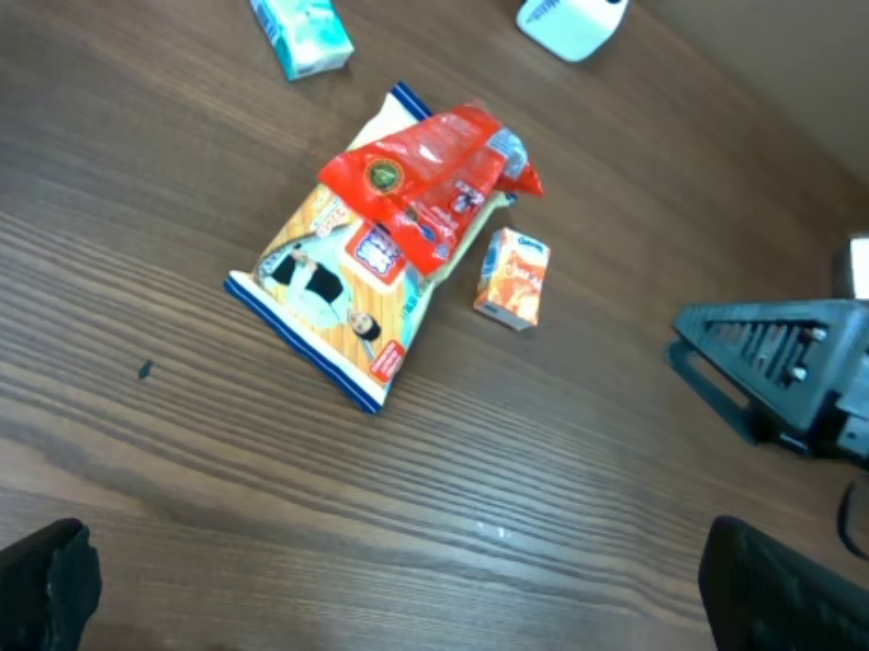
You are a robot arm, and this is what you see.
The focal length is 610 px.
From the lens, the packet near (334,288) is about 0.411 m away.
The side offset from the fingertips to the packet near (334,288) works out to 0.045 m left.
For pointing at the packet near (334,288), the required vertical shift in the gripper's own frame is down.
